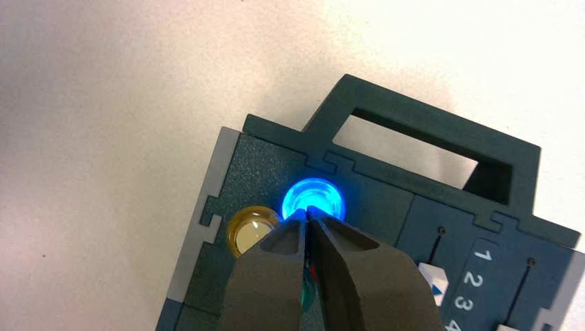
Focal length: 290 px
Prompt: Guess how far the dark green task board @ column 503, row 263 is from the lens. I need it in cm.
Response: 16.2

